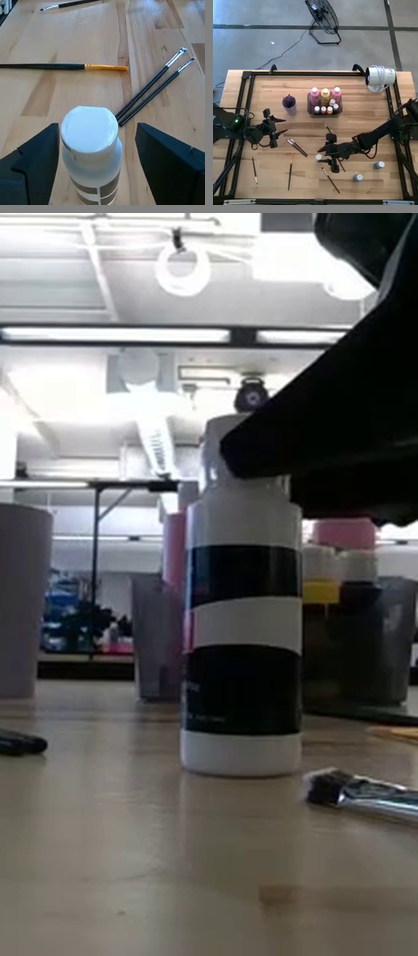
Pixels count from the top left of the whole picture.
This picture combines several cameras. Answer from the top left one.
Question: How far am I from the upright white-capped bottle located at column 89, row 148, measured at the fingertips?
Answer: That's about 25 millimeters.

